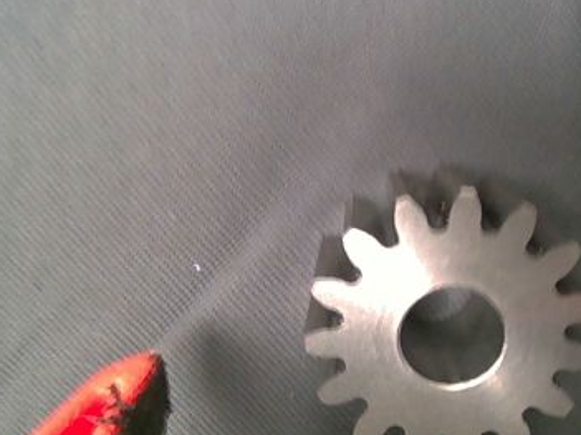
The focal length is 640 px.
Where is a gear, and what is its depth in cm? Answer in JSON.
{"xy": [432, 260], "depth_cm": 8.8}
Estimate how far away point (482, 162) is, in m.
0.108
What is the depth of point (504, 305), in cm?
8.9
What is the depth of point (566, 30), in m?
0.104
